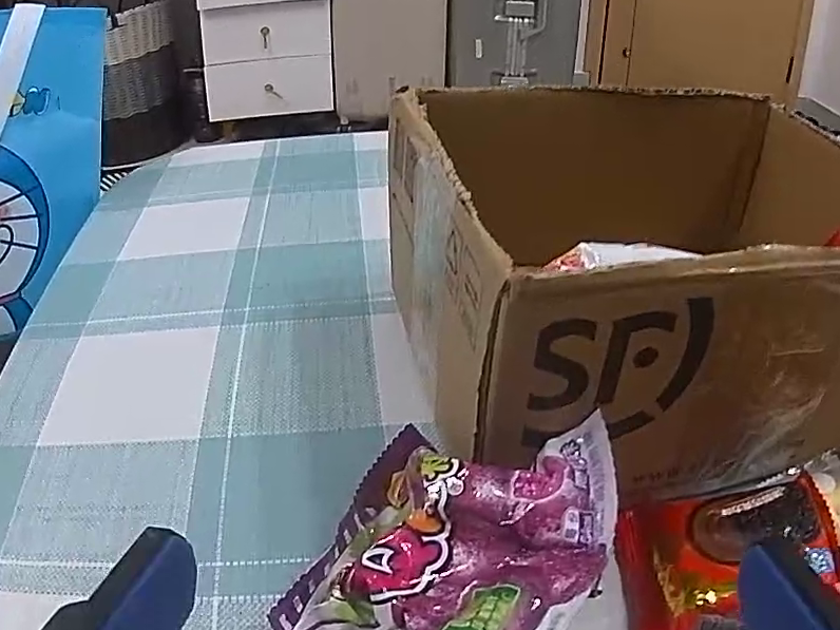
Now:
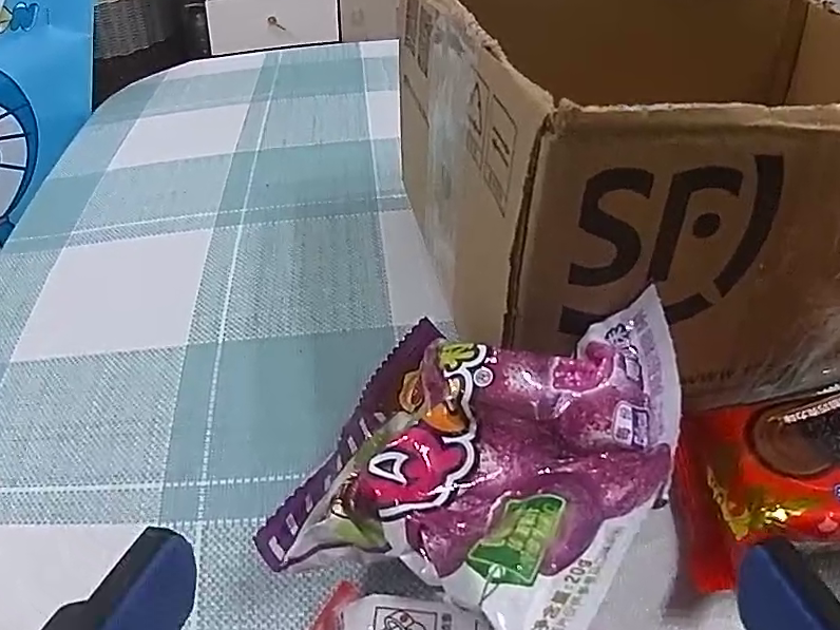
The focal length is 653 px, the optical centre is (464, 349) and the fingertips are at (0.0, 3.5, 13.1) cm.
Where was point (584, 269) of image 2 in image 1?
[540, 398]
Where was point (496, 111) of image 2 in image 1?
[468, 260]
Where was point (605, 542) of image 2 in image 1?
[550, 624]
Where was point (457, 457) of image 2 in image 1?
[434, 552]
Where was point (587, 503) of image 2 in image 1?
[538, 592]
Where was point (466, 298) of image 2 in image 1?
[444, 412]
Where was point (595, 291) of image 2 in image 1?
[550, 414]
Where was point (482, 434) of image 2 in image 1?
[455, 533]
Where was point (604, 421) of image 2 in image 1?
[554, 524]
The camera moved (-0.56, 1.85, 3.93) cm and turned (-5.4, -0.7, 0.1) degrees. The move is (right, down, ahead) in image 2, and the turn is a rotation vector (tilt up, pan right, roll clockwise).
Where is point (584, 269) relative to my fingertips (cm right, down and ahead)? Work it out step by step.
Match in image 1: (540, 398)
Lens distortion: small
Without the rotation = (540, 398) rotated by (5.4, 0.7, -0.1) degrees = (548, 336)
Disparity in y = 336 - 269 = 67 px
Pixels from centre = 336 - 349 = -13 px
Depth = (focal length * move down - pixels from centre * move ahead) / disparity = (653 * 1.85 - (-13) * 3.93) / 67 = (1208.05 - (-51.09)) / 67 = 1259.14 / 67 = 18.8 cm
Right of the camera = (x - centre x) * depth / focal length = (584 - 464) * 18.8 / 653 = 3.5 cm
Down from the camera = (y - centre y) * depth / focal length = (269 - 349) * 18.8 / 653 = -2.3 cm
From the fingertips = (right, down, depth) - fingertips = (3.5, -2.3, 18.8) - (0.0, 3.5, 13.1) = (3.5, -5.8, 5.7) cm
Between the fingers? no
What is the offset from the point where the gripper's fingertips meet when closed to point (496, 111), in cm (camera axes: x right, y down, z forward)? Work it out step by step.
Match in image 1: (468, 260)
Lens distortion: too large to triangulate
Estimated depth ≈ 18.7 cm
Right of the camera ≈ 1.0 cm
Down from the camera ≈ -7.1 cm
From the fingertips = (right, down, depth) - fingertips = (1.0, -7.1, 18.7) - (0.0, 3.5, 13.1) = (1.0, -10.6, 5.6) cm
Between the fingers? no
